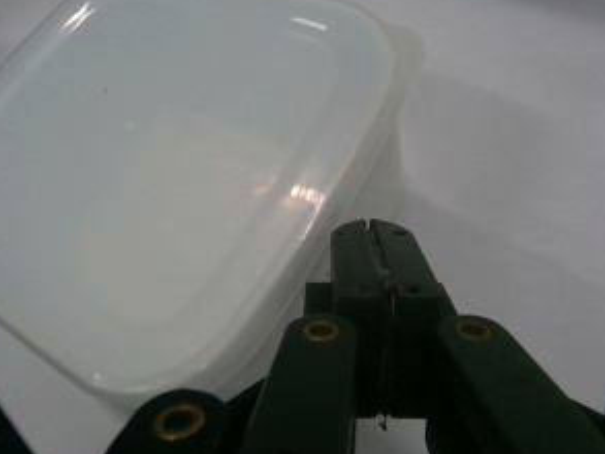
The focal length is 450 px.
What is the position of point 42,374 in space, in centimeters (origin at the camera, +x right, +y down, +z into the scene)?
(-10.0, 5.7, 17.7)

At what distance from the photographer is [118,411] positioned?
163 millimetres

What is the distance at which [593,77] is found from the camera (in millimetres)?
160

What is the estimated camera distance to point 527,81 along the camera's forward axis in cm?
16.8

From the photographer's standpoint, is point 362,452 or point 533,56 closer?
point 362,452

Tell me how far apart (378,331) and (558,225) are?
3.84 inches

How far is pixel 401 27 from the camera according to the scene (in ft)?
0.64

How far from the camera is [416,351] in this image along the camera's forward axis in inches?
3.04

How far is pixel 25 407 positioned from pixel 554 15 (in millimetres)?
256

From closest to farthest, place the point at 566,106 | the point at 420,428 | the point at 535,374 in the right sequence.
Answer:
the point at 535,374 → the point at 420,428 → the point at 566,106

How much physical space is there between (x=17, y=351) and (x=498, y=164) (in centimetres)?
20.0

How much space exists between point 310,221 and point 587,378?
102mm

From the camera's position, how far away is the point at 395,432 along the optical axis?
13.2 cm

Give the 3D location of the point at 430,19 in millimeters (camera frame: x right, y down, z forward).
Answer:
(56, -91, 194)

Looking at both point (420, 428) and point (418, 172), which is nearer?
point (420, 428)

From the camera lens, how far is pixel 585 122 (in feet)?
0.51

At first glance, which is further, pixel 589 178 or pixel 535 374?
pixel 589 178

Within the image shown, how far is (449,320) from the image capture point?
7.4 cm

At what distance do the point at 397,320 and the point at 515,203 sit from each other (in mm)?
96

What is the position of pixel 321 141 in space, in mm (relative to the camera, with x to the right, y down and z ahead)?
(8, -35, 182)

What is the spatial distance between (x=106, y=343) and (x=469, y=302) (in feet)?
0.43

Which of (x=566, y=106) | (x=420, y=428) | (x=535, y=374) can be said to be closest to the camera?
(x=535, y=374)

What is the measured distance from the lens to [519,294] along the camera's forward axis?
0.14 m
